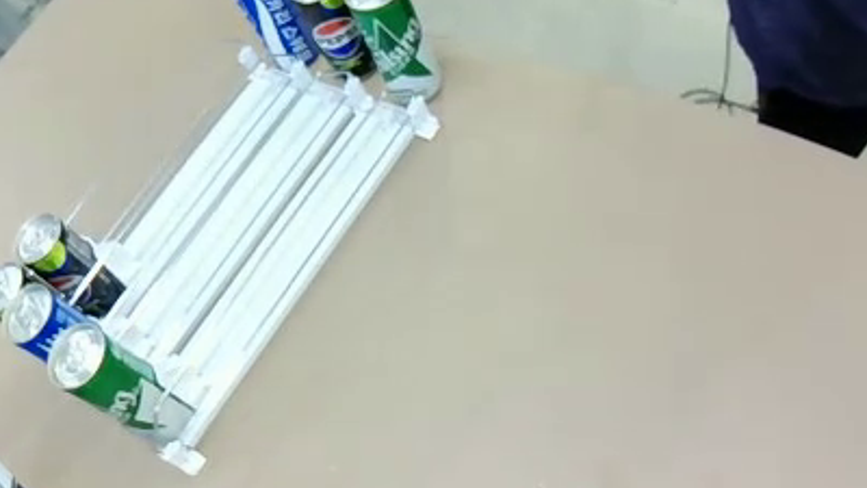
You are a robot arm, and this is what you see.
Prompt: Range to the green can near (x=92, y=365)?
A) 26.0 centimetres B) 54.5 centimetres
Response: B) 54.5 centimetres

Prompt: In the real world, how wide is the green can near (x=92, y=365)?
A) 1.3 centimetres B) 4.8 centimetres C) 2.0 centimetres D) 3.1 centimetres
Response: B) 4.8 centimetres

